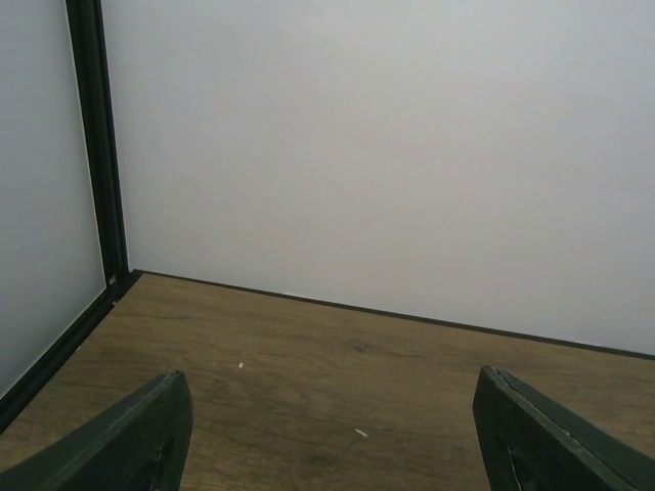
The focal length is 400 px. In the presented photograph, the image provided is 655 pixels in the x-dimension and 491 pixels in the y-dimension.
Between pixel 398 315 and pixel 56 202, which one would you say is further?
pixel 398 315

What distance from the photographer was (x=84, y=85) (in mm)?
556

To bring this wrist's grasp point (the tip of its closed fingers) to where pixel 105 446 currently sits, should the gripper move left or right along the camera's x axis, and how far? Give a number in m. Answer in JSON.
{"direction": "left", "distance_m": 0.035}

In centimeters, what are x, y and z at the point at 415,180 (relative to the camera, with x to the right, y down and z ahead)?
(12.7, -10.5, 61.3)

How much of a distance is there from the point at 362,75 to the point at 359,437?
470 millimetres

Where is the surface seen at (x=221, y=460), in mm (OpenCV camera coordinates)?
(-118, 228, 427)

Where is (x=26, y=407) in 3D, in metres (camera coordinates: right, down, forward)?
(-0.341, 0.177, 0.442)

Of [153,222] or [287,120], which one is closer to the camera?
[287,120]

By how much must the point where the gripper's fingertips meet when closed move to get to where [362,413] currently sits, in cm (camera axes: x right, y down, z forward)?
(3.9, 17.5, 41.4)

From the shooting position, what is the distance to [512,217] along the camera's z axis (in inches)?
24.84

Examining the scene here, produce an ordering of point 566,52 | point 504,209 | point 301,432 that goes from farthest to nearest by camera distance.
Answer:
1. point 504,209
2. point 566,52
3. point 301,432

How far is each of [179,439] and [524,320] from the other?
74.5cm

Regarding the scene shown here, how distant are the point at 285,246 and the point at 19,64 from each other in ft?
1.356

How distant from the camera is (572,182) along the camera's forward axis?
23.55 inches

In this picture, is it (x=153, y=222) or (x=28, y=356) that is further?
(x=153, y=222)

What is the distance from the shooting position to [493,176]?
603mm

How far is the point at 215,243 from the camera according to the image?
27.05 inches

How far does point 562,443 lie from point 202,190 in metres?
0.645

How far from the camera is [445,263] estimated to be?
67.6 cm

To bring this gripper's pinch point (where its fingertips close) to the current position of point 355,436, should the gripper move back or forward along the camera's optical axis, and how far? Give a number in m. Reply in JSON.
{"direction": "forward", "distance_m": 0.384}

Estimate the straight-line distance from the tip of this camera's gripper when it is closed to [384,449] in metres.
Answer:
0.430

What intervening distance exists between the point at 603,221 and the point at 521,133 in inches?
8.06

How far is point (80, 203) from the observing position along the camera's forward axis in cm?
60.5

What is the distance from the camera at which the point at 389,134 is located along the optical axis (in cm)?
58.4

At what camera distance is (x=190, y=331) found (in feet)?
1.921

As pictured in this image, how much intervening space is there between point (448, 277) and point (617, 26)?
413mm

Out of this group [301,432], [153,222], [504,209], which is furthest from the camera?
[153,222]
